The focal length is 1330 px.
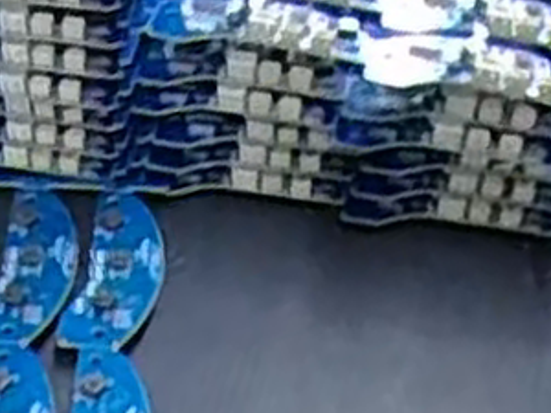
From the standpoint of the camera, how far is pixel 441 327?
1.323ft

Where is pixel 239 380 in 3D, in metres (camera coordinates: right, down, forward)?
(-0.010, 0.050, 0.379)

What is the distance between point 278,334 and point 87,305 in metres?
0.057

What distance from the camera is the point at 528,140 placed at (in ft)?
1.303

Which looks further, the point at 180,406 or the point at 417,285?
the point at 417,285

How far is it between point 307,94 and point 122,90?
0.056 m

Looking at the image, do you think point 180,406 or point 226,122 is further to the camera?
point 226,122

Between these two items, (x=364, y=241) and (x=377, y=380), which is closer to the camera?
(x=377, y=380)

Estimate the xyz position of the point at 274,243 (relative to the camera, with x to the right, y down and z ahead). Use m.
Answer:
(0.000, 0.012, 0.422)

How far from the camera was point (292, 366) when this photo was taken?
1.264ft

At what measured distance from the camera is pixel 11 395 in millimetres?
358

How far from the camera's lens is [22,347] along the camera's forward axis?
373 mm

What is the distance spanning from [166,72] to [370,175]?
2.78 inches

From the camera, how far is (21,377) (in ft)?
1.192

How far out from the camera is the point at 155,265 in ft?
1.304

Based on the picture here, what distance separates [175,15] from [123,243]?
0.071 metres

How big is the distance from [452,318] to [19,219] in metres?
0.136

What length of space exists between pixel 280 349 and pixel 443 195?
74 mm

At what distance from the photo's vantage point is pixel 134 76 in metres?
0.401

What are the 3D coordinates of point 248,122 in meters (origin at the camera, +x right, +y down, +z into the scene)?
(-0.008, -0.026, 0.413)

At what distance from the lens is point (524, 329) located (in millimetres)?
403
